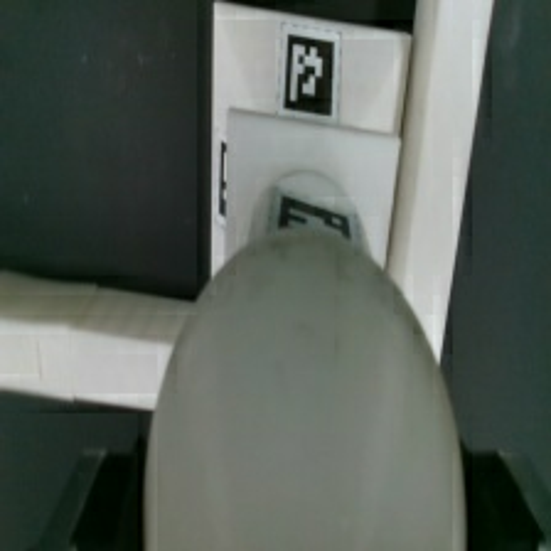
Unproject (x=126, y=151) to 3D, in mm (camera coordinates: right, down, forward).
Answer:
(-77, -34, 196)

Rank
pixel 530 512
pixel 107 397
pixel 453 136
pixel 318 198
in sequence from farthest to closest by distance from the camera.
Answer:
pixel 107 397
pixel 453 136
pixel 318 198
pixel 530 512

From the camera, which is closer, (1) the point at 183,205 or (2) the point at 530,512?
(2) the point at 530,512

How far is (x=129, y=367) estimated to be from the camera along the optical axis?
18.5 cm

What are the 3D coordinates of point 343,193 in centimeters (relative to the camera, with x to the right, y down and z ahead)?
(2.1, -1.5, 12.9)

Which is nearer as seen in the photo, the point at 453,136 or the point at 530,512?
the point at 530,512

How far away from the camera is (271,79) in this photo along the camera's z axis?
17.0 cm

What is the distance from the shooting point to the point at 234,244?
0.136 metres

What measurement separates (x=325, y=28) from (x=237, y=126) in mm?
63

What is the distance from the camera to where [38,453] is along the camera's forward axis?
23.4 centimetres

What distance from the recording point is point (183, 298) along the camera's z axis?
210 mm

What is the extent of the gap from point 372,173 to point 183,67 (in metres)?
0.103

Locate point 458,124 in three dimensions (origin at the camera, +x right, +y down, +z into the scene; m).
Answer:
(0.072, -0.033, 0.157)

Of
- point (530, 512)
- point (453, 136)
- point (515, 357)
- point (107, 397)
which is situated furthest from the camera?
point (515, 357)

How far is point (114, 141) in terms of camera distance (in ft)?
0.640

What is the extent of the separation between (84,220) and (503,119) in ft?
0.692

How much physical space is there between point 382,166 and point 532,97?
0.343 ft

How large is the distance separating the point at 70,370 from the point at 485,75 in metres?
0.212

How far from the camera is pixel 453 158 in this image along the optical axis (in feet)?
0.525

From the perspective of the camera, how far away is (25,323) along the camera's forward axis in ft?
0.607

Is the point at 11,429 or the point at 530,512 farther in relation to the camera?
the point at 11,429

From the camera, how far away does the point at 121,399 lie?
188mm

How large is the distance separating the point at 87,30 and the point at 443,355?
0.203 meters
